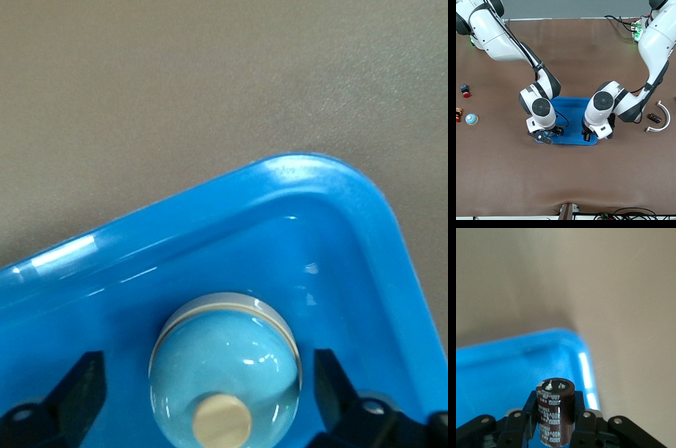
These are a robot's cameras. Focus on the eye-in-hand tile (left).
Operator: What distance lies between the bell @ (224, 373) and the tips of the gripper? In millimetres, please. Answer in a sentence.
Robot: From the fingertips, the distance to the bell @ (224, 373) comes to 42 mm.
